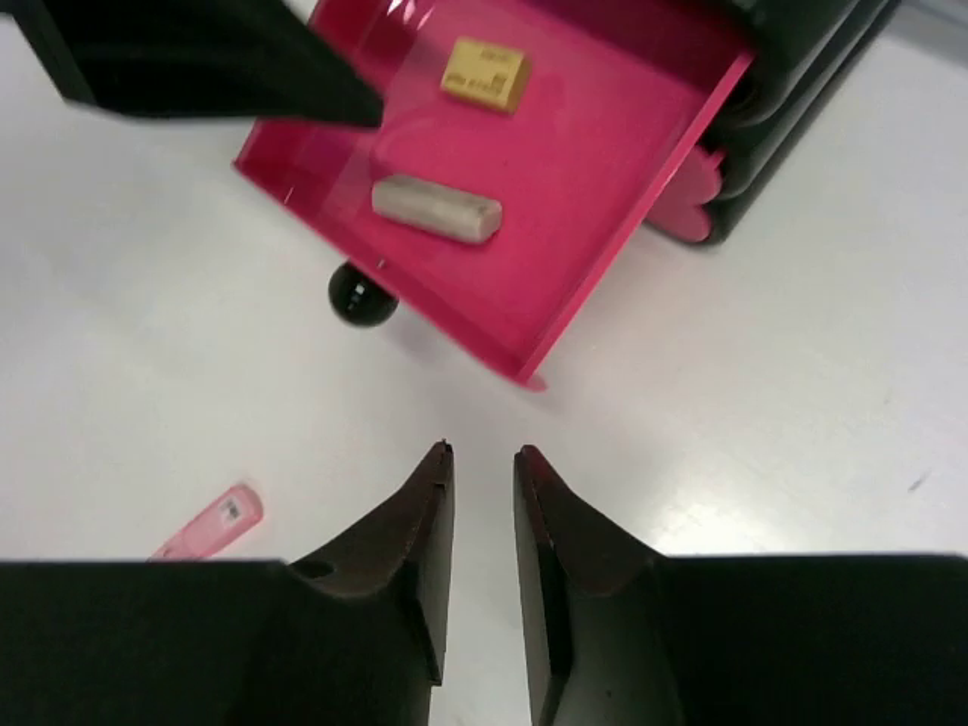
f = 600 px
What's the grasp width for the knob? In cm, please. Round it. Digits only.
3
Please determine how far apart the pink stick at (209, 525) and the drawer at (605, 152) are. In cm, please. Round it. Digits only.
31
When you look at this picture and think about how far things are from the camera, which would you say is nearer, the knob or the pink stick?
knob
